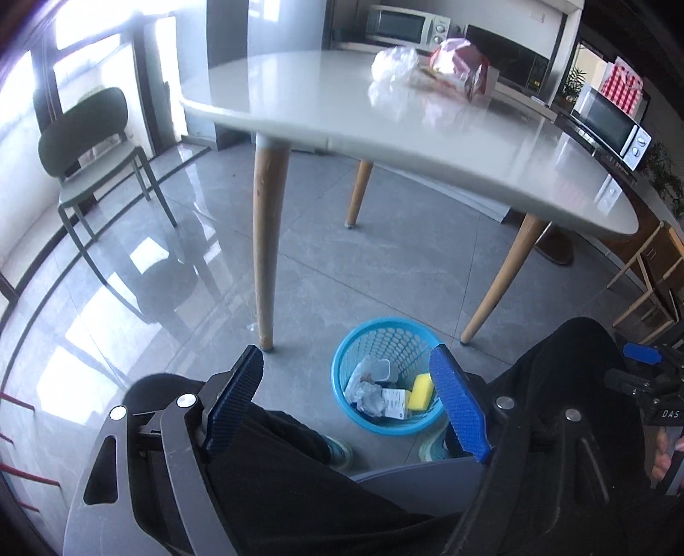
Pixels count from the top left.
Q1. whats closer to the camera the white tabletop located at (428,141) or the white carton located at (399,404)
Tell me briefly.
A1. The white tabletop, by the look of it.

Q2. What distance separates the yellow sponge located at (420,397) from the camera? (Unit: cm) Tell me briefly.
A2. Estimated at 55.1 cm.

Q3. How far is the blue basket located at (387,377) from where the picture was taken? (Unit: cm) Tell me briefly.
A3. Depth: 67.6 cm.

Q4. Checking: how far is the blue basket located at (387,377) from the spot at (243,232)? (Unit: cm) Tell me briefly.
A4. Straight line: 81.3 cm.

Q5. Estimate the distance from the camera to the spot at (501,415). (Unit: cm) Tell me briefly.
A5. The spot at (501,415) sits about 6.5 cm away.

